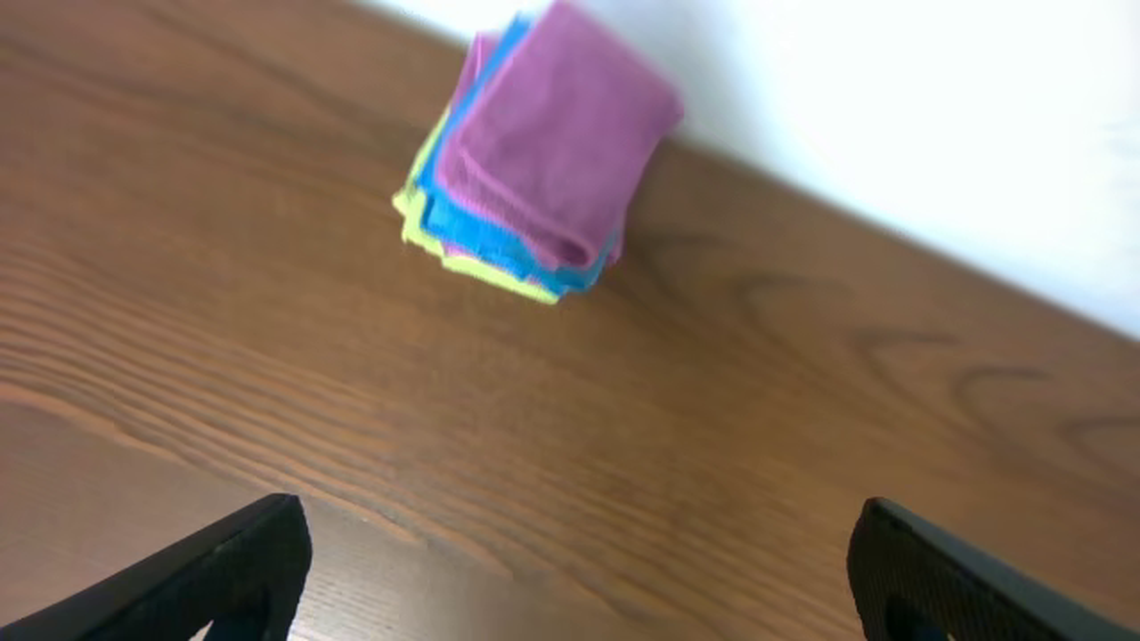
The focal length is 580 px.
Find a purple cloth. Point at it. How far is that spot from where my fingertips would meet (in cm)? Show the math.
Where the fingertips would meet: at (568, 526), depth: about 9.5 cm
Purple cloth: at (563, 127), depth: about 32.7 cm
Forward = object depth - fingertip depth = 32.7 - 9.5 = 23.2 cm
Right of the fingertips: about -0.5 cm
Down from the fingertips: about -14.4 cm
Straight-line distance = sqrt(forward^2 + right^2 + down^2) = sqrt(23.2^2 + (-0.5)^2 + (-14.4)^2) = 27.3 cm
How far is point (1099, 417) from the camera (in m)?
0.498
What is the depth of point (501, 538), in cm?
38.4
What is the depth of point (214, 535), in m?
0.075
